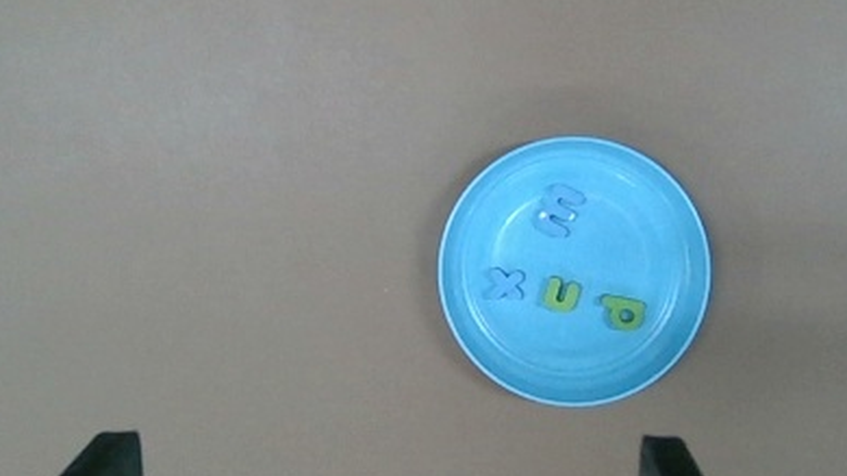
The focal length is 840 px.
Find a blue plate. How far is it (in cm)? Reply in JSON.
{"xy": [574, 266], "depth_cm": 64.2}
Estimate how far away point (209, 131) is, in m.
0.658
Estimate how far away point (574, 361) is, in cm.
64.1
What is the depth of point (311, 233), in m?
0.656
